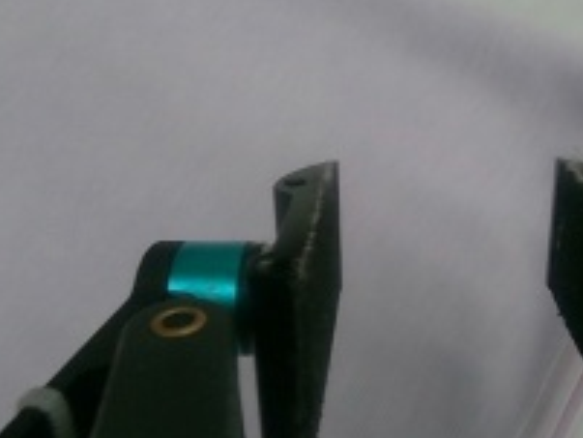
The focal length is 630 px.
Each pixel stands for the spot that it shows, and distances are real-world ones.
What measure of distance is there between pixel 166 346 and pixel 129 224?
11.6 centimetres

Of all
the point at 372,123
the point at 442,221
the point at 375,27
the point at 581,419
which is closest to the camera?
the point at 581,419

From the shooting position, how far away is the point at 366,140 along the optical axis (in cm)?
18.3

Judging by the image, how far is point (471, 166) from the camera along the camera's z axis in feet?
0.567

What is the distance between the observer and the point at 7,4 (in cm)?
23.6

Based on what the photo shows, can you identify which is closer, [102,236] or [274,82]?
[102,236]

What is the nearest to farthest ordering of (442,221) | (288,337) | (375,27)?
(288,337)
(442,221)
(375,27)

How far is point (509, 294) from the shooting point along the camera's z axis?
15.2 cm

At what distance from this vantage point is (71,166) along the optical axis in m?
0.193

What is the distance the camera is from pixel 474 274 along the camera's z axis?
15.6 centimetres

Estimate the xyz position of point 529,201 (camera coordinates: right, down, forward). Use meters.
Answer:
(0.065, -0.005, 0.164)

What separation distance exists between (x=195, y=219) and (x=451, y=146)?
0.074 meters

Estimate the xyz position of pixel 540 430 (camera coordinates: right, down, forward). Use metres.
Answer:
(0.055, 0.047, 0.135)

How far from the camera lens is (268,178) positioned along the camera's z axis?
18.1 cm

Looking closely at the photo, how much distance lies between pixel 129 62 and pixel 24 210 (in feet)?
0.193

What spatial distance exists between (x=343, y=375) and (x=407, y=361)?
0.60 inches

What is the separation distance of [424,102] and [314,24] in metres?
0.051

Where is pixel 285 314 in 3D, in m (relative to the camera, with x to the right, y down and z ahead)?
(0.000, 0.011, 0.076)

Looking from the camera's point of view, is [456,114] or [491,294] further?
[456,114]

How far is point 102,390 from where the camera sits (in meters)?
0.073

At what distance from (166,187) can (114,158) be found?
0.066ft

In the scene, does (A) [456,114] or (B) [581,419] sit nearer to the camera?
(B) [581,419]

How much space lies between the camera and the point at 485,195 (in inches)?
6.59
